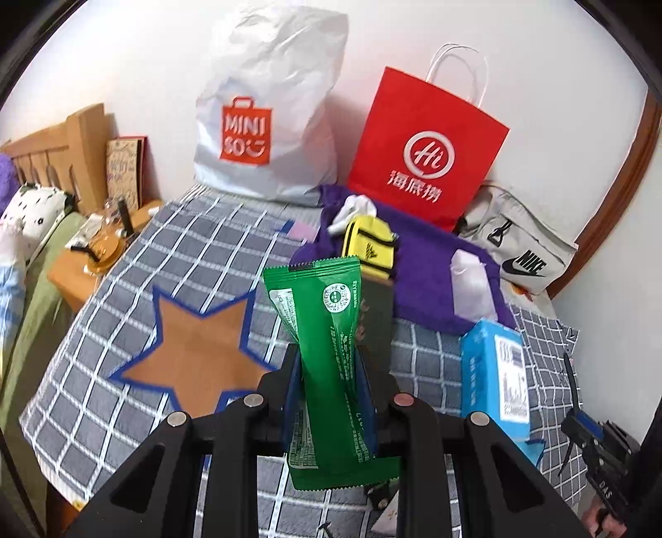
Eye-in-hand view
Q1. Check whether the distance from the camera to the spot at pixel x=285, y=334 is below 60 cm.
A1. yes

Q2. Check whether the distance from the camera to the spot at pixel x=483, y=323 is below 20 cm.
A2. no

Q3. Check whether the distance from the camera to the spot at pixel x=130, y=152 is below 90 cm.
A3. yes

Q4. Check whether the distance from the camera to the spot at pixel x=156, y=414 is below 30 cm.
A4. yes

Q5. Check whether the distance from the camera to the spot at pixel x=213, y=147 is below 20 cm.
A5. no

